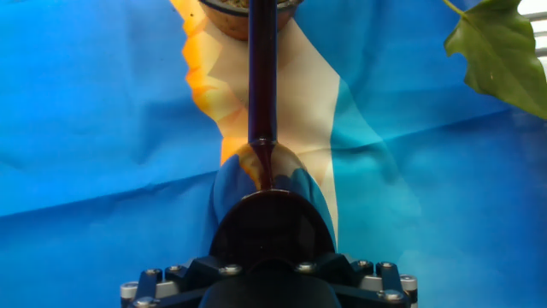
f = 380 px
distance from the surface at (14, 215) to the surface at (336, 61) is roughly 36.9 cm
As far as I can tell, the surface at (55, 103) is 40.3 cm from the camera.
From the viewpoint of this photo, the surface at (82, 24) is 40.7 cm away.
